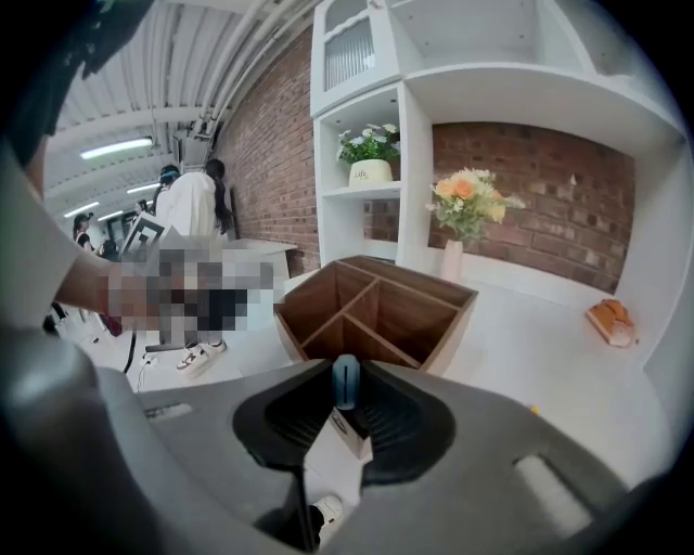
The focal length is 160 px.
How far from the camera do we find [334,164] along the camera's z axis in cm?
46.8

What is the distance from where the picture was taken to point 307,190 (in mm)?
934

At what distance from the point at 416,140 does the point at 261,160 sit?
1451 mm

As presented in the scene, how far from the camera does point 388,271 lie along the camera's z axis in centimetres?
22.8

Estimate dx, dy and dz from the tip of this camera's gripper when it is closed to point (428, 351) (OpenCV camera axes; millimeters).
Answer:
(91, 26, 47)

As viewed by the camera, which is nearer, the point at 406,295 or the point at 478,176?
the point at 406,295

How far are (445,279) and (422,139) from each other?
0.384m

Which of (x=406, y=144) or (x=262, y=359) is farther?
(x=406, y=144)

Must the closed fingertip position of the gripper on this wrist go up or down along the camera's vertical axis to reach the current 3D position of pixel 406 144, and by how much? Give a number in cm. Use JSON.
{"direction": "up", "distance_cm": 32.7}

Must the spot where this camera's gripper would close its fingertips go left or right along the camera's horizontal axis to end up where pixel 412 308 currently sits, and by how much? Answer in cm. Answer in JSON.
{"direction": "right", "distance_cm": 7.2}

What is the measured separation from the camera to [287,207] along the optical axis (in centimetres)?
111.1

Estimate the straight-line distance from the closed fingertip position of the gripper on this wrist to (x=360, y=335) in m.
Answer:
0.042

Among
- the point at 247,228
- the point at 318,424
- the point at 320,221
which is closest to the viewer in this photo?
the point at 318,424

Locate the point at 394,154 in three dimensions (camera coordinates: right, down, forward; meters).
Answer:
(0.121, -0.329, 0.368)

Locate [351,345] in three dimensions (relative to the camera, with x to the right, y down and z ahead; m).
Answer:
(0.003, 0.069, 0.159)

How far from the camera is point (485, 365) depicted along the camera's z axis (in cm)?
17.7

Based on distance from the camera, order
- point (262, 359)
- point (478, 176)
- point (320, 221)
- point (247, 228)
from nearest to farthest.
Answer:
point (262, 359), point (478, 176), point (320, 221), point (247, 228)

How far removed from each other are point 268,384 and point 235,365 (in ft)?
0.692

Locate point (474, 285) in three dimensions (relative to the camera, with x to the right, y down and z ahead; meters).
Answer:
(0.374, 0.025, 0.417)

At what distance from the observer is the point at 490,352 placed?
0.195 meters

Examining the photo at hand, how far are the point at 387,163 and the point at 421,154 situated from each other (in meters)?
0.095

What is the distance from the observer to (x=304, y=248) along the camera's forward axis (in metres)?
1.131

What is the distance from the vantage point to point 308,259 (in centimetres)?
113.5

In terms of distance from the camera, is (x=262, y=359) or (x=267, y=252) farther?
(x=267, y=252)

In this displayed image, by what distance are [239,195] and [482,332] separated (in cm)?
243.9

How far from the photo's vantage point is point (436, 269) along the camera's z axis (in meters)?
0.523

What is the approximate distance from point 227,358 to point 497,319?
51.1 cm
